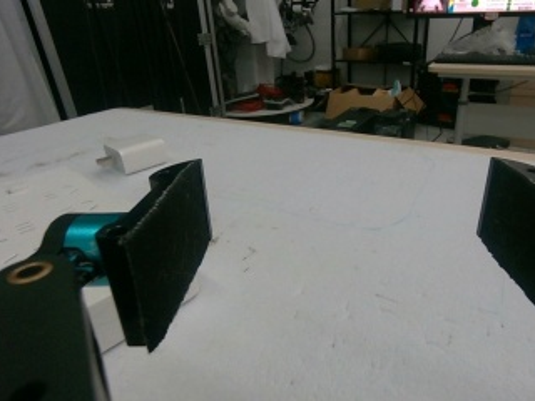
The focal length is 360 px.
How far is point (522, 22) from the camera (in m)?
1.516
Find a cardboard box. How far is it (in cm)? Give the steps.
Location: (346, 96)
Opposite edges: (327, 102), (419, 97)
Size in pixels = sqrt((419 - 327)^2 + (102 - 97)^2) = 92 px
True size: about 67.7 cm
Distance from the camera = focal length * true size / size in pixels = 360 * 67.7 / 92 = 264.9 cm
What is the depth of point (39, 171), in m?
0.398
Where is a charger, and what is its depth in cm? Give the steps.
Location: (134, 152)
Opposite edges: (102, 158), (165, 151)
Size in pixels = sqrt((165 - 102)^2 + (158 - 151)^2) = 63 px
True size: about 6.6 cm
Distance from the camera = focal length * true size / size in pixels = 360 * 6.6 / 63 = 37.7 cm
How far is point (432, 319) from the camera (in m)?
0.191
